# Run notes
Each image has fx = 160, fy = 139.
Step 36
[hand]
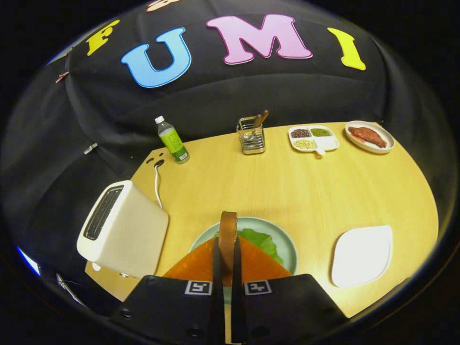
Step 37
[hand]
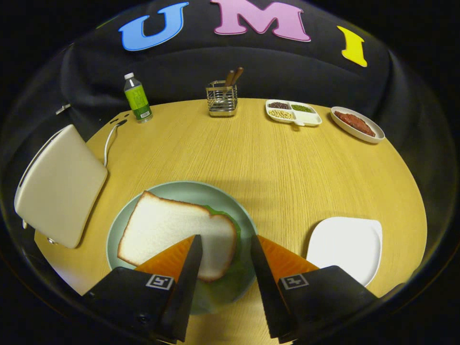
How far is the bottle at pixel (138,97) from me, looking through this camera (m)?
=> around 0.393 m
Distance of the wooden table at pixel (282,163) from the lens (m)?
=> around 0.275 m
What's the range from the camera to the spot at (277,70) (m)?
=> around 0.435 m
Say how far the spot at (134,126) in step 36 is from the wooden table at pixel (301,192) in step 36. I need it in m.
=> around 0.862 m
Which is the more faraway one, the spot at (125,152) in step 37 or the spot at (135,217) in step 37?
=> the spot at (125,152) in step 37
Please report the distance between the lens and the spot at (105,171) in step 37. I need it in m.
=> around 0.259 m
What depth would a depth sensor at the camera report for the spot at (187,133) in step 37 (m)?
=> around 0.370 m
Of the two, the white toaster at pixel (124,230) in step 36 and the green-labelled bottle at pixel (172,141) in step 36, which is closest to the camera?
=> the white toaster
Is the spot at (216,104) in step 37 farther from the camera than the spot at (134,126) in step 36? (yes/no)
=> no
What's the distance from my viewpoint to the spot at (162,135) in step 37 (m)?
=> around 0.377 m
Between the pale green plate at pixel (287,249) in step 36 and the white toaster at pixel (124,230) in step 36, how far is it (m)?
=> around 0.300 m
